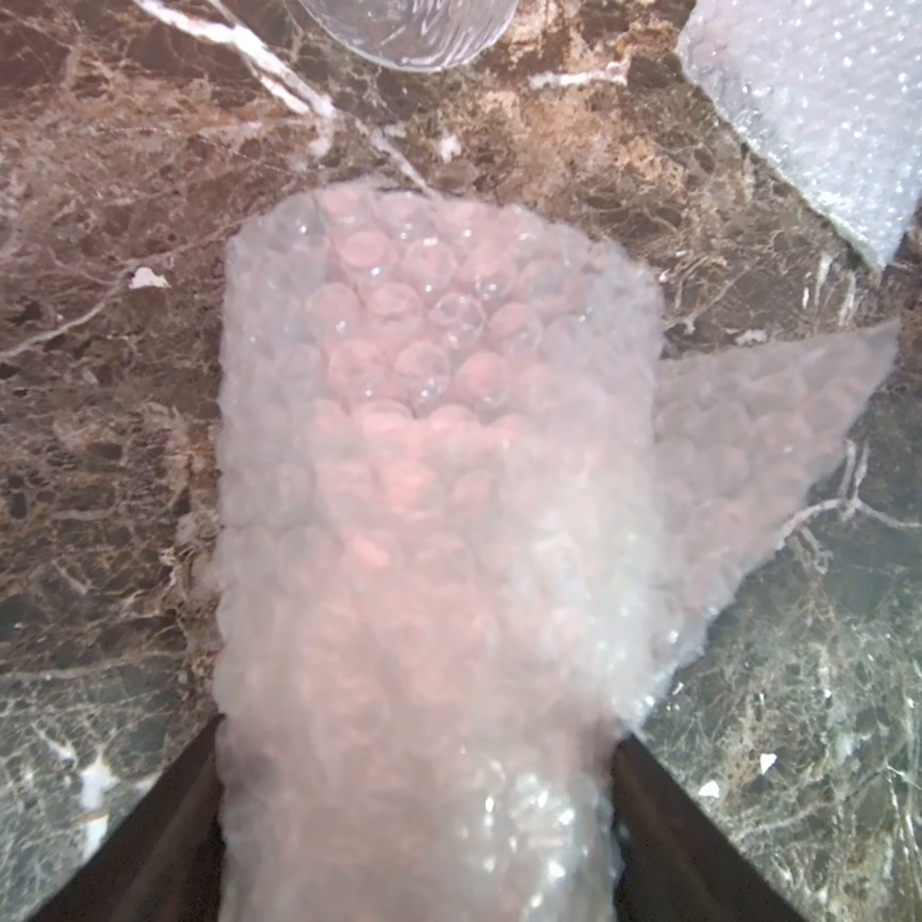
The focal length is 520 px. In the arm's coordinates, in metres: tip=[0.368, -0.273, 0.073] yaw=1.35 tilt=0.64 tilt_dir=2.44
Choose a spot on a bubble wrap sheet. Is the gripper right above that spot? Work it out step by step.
Bubble wrap sheet: pixel (841, 84)
Going straight down, the gripper lands at: (345, 651)
Offset right in the image ~ 0.200 m
Offset up in the image ~ 0.199 m
Image right, in the arm's axes = (cos(yaw), sin(yaw)) = (cos(1.35), sin(1.35)) = (0.219, 0.976)
Image up, in the arm's axes = (-sin(yaw), cos(yaw)) = (-0.976, 0.219)
Move = offset right * image right + offset up * image up = 0.200 * (0.219, 0.976) + 0.199 * (-0.976, 0.219) = (-0.150, 0.239) m
New position = tip + move = (0.368, -0.273) + (-0.150, 0.239) = (0.218, -0.034) m
Distance to move = sqrt((-0.150)**2 + 0.239**2) = 0.282 m
Lined up (within 0.02 m)? 0.282 >= 0.02, so no
